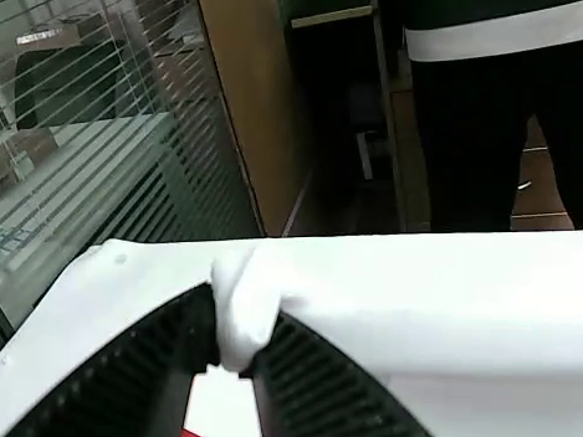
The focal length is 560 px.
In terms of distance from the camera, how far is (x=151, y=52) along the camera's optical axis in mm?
1199

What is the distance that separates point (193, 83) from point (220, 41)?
16.4 centimetres

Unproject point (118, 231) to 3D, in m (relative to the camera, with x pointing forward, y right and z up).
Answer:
(1.047, -0.328, -0.025)

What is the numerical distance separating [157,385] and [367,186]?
250.6 centimetres

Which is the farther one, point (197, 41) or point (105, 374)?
point (197, 41)

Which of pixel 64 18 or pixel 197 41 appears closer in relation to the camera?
pixel 64 18

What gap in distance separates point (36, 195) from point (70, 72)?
0.24 meters

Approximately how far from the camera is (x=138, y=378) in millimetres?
96

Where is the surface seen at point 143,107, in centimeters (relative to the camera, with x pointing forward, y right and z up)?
(116.2, -31.2, 23.5)

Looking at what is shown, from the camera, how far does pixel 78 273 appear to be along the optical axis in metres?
0.72

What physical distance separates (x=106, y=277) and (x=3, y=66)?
37.9 centimetres

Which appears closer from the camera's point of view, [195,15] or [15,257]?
[15,257]

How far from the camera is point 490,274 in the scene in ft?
1.89

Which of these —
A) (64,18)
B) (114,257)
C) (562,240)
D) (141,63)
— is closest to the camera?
(562,240)

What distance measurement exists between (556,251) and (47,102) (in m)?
0.77

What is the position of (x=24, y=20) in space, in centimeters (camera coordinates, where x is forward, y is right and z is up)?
(85.9, -42.2, 31.3)

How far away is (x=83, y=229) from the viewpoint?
3.123 feet

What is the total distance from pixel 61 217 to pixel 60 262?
7.4cm

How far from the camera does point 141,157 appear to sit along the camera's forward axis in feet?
3.74

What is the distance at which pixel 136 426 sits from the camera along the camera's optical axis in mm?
85

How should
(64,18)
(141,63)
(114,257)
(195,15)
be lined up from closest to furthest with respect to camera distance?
(114,257) → (64,18) → (141,63) → (195,15)

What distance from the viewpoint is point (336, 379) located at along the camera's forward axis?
9.9 cm

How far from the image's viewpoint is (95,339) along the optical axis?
60.8cm
